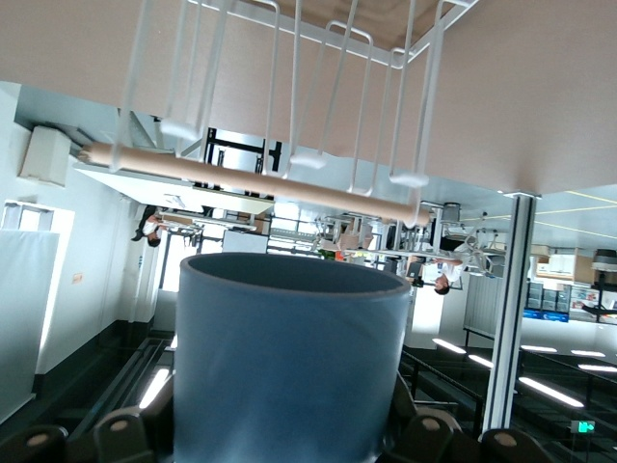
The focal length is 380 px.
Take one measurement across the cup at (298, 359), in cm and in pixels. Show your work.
Actual span ≈ 6.7 cm
Opposite edges: (174, 356), (398, 363)
Apparent span = sqrt((398 - 174)^2 + (363 - 356)^2) = 224 px
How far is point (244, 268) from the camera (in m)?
0.151
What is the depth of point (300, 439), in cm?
9.6
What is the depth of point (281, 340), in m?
0.092
